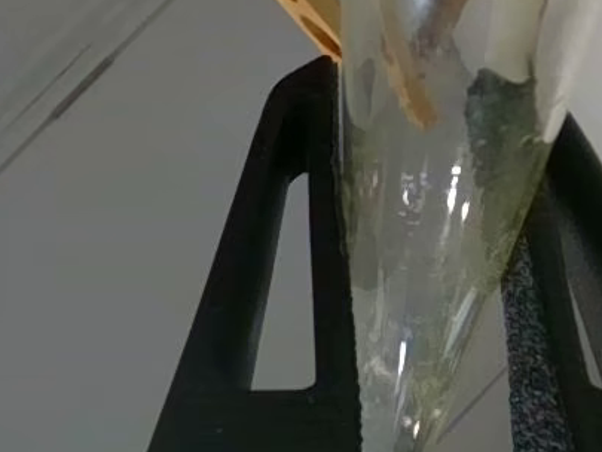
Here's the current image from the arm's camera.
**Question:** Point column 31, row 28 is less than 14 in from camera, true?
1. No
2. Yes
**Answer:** 1.

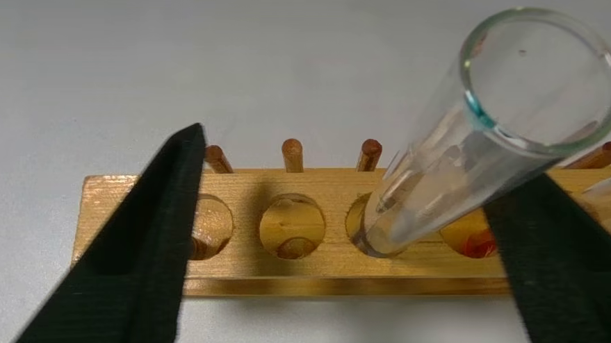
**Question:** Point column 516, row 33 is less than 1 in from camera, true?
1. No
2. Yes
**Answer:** 1.

